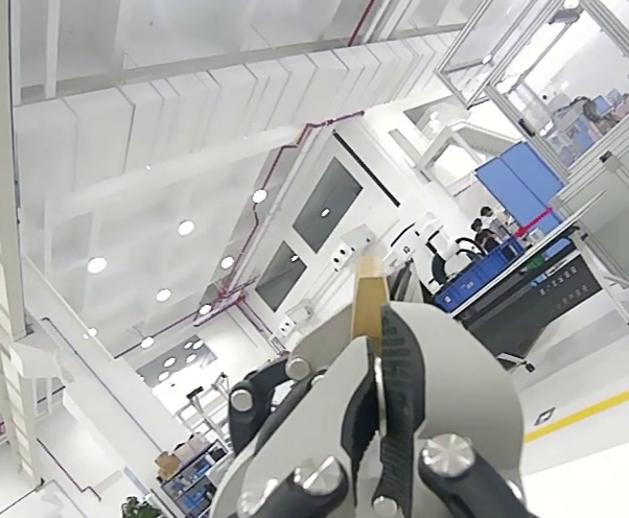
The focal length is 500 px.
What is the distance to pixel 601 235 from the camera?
2840 millimetres

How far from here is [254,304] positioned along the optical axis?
836.2 cm

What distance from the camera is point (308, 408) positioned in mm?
115

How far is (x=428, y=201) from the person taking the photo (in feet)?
21.148
